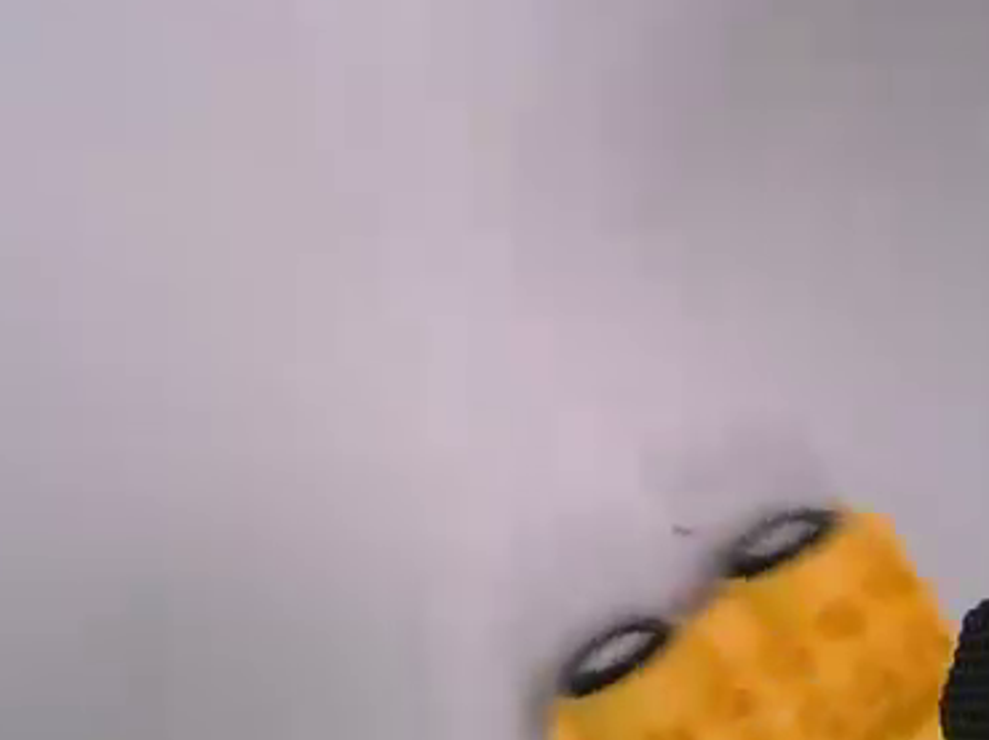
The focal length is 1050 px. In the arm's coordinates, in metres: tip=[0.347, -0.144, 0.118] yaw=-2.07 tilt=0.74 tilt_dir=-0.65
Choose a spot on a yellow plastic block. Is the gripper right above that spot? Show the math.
Yellow plastic block: at (720, 733)
Going straight down, the gripper lands at: (364, 616)
Gap right in the image ≈ 0.077 m
Gap up in the image ≈ -0.025 m
Image right, in the arm's axes = (cos(yaw), sin(yaw)) = (cos(-2.07), sin(-2.07)) = (-0.479, -0.878)
Image up, in the arm's axes = (-sin(yaw), cos(yaw)) = (0.878, -0.479)
Move = gap right × image right + gap up × image up = 0.077 × (-0.479, -0.878) + (-0.025) × (0.878, -0.479) = (-0.059, -0.056) m
Target = tip + move = (0.347, -0.144) + (-0.059, -0.056) = (0.288, -0.200) m
Distance to move = √((-0.059)² + (-0.056)²) = 0.081 m
Lined up (within 0.02 m)? 0.081 ≥ 0.02, so no
